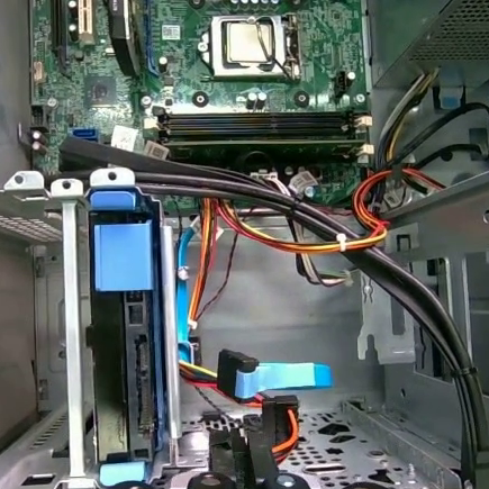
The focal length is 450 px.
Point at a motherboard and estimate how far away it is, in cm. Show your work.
Position in the image: (240, 84)
Edges: (33, 102), (368, 102)
Apparent size = 368 − 33 = 335 px
Real size ≈ 24.4 cm
Depth = focal length × real size / apparent size = 450 × 24.4 / 335 = 32.8 cm
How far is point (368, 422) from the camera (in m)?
0.27
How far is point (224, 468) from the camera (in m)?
0.13
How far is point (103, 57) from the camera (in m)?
0.32
